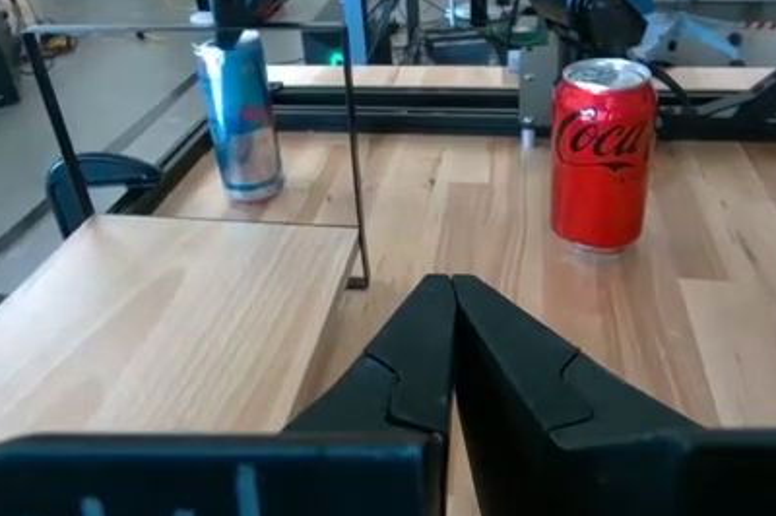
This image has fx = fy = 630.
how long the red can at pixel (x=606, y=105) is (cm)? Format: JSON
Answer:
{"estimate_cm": 12.8}
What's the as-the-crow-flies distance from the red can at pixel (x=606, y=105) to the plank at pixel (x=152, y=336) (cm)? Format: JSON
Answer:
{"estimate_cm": 29.4}
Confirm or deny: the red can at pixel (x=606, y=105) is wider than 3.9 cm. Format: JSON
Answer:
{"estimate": true}
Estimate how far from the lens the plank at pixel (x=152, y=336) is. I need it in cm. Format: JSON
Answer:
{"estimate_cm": 33.5}
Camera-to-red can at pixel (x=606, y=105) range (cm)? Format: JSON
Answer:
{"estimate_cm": 38.4}
